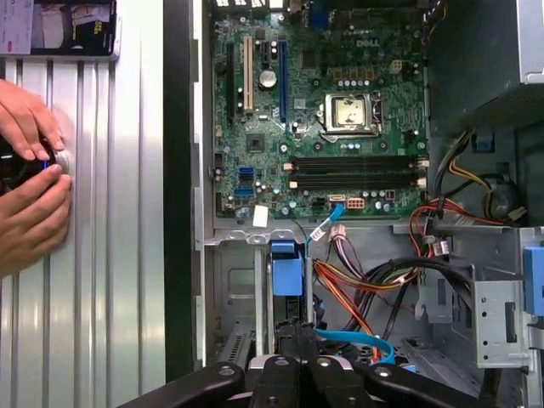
Q1. If only the left half of the picture were blacked out, would the phone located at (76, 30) be mostly blacked out too?
a. no
b. yes
A1. b. yes

Q2. If this photo were rotated 180 degrees, would the phone end up right of centre?
a. yes
b. no
A2. a. yes

